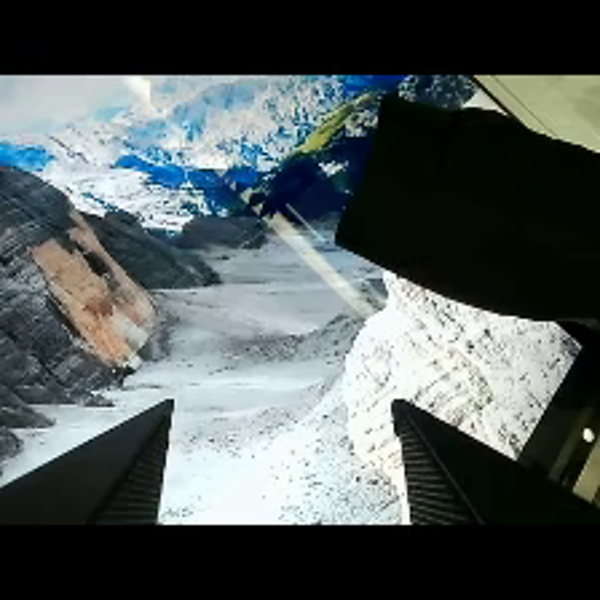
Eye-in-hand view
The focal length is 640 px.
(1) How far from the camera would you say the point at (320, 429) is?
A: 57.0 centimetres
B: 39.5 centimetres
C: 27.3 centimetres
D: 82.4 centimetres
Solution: A
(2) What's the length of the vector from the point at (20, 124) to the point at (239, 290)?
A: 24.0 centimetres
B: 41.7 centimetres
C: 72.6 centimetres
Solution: A
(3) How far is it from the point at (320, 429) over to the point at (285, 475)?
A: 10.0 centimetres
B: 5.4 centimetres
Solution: B
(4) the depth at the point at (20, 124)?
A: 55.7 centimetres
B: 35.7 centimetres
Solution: A
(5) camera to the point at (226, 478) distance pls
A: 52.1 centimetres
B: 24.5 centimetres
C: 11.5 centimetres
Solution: A
